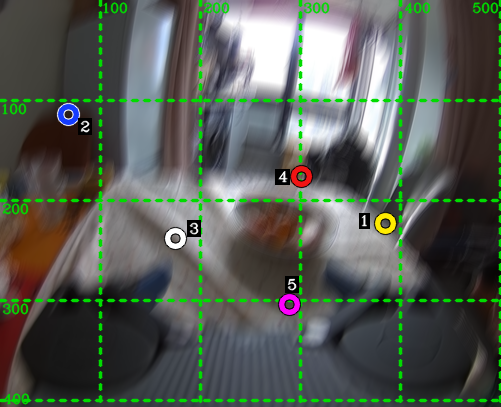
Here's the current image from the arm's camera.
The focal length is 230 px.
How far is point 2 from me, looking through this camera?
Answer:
33.6 in.
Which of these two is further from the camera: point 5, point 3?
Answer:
Point 3.
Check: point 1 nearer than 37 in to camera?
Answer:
No.
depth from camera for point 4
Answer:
103.2 in.
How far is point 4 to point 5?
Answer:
95.8 in.
